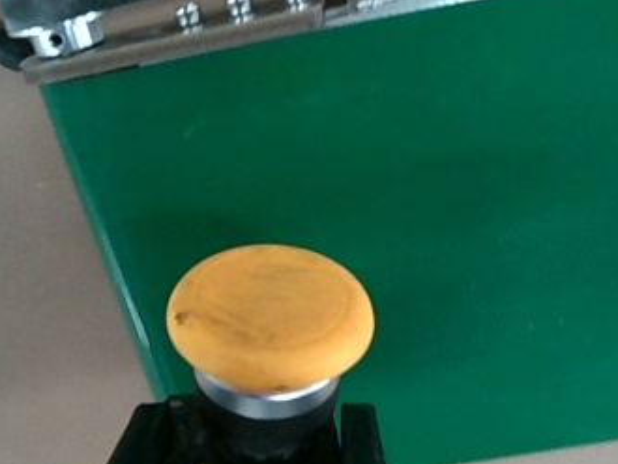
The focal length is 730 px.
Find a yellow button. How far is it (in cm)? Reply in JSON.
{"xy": [268, 317], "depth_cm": 13.5}
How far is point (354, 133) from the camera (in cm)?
19.1
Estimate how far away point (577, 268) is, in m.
0.205
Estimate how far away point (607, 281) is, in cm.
20.6
